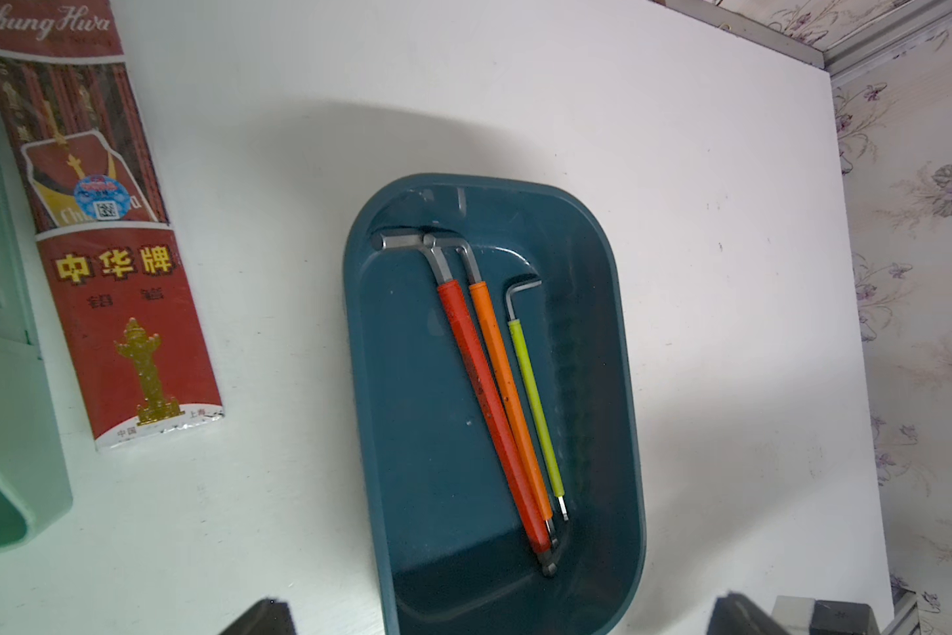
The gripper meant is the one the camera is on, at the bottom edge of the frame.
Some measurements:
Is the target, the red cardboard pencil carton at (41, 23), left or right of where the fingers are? left
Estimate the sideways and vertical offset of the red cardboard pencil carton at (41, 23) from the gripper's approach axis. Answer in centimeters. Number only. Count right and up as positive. (-19.2, 12.5)
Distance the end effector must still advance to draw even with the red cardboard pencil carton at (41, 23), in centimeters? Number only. 16.2
